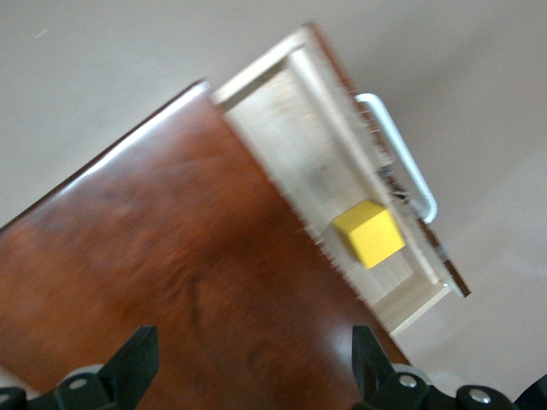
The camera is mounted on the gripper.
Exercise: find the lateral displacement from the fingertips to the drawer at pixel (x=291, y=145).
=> right by 2.6cm
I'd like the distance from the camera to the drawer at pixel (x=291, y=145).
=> 34.9cm
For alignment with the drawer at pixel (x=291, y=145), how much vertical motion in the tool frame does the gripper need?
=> up by 11.2cm
